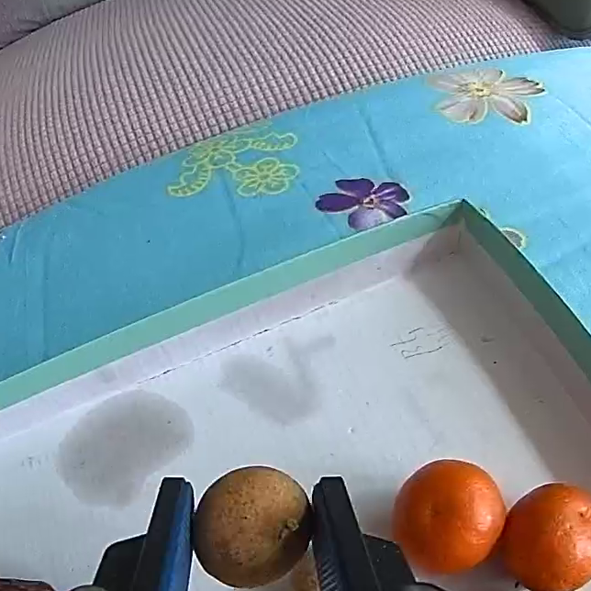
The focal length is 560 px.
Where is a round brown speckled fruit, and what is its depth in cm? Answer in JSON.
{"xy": [250, 525], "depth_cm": 11.2}
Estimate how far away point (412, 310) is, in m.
0.231
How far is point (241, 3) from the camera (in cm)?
45.9
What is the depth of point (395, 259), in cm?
23.7
